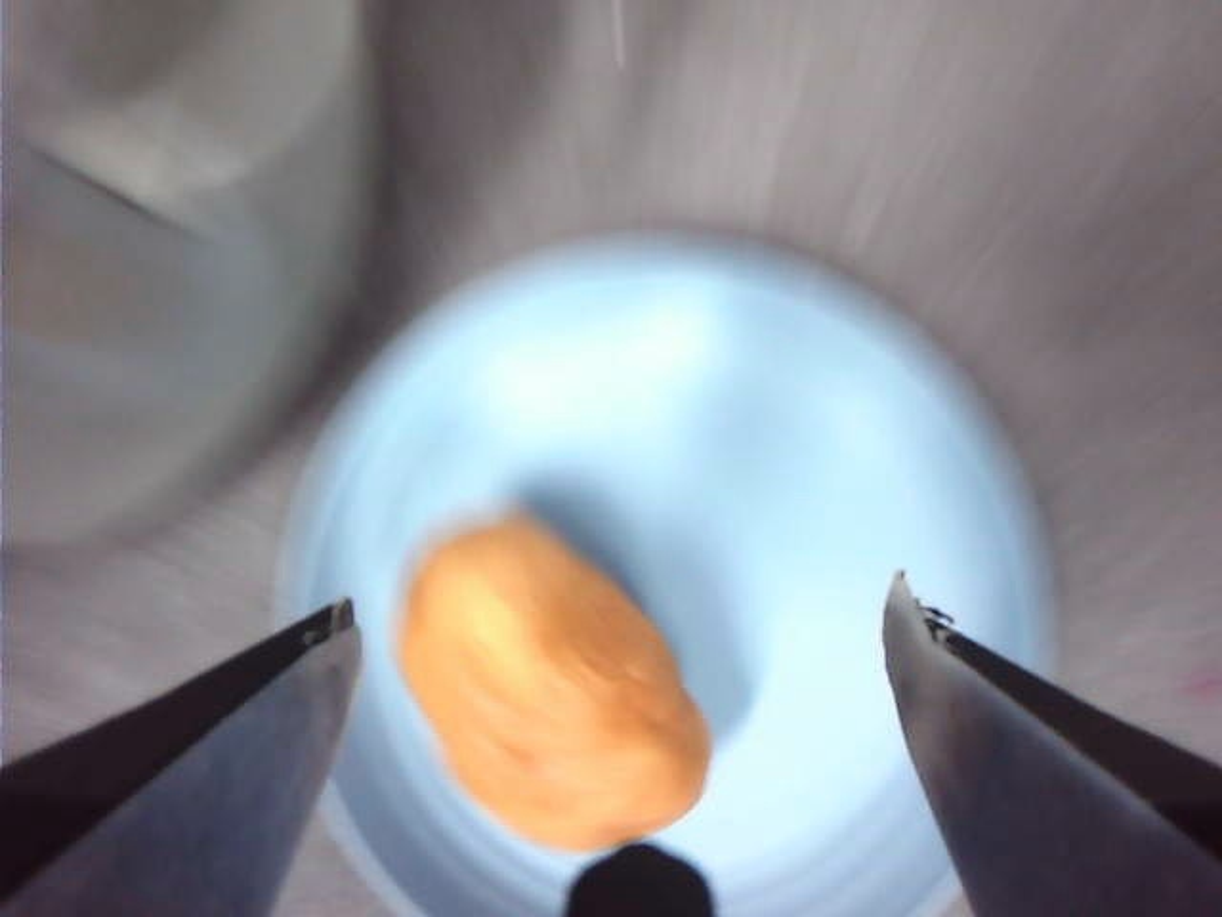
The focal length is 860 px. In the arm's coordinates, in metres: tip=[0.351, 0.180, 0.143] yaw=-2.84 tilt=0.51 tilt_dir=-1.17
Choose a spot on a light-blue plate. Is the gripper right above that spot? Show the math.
Light-blue plate: at (711, 409)
Spot straight below the gripper: (638, 606)
Gap right in the picture ≈ 0.019 m
Gap up in the picture ≈ 0.054 m
Picture right, in the arm's axes = (cos(yaw), sin(yaw)) = (cos(-2.84), sin(-2.84)) = (-0.955, -0.297)
Picture up, in the arm's axes = (-sin(yaw), cos(yaw)) = (0.297, -0.955)
Move = gap right × picture right + gap up × picture up = 0.019 × (-0.955, -0.297) + 0.054 × (0.297, -0.955) = (-0.002, -0.057) m
New position = tip + move = (0.351, 0.180) + (-0.002, -0.057) = (0.349, 0.123) m
Distance to move = √((-0.002)² + (-0.057)²) = 0.057 m
Lined up (within 0.02 m)? 0.057 ≥ 0.02, so no
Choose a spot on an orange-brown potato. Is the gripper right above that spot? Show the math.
Orange-brown potato: at (545, 682)
Spot straight below the gripper: (638, 606)
Gap right in the picture ≈ -0.021 m
Gap up in the picture ≈ -0.018 m
Picture right, in the arm's axes = (cos(yaw), sin(yaw)) = (cos(-2.84), sin(-2.84)) = (-0.955, -0.297)
Picture up, in the arm's axes = (-sin(yaw), cos(yaw)) = (0.297, -0.955)
Move = gap right × picture right + gap up × picture up = -0.021 × (-0.955, -0.297) + (-0.018) × (0.297, -0.955) = (0.015, 0.023) m
New position = tip + move = (0.351, 0.180) + (0.015, 0.023) = (0.366, 0.203) m
Distance to move = √(0.015² + 0.023²) = 0.027 m
Lined up (within 0.02 m)? 0.027 ≥ 0.02, so no
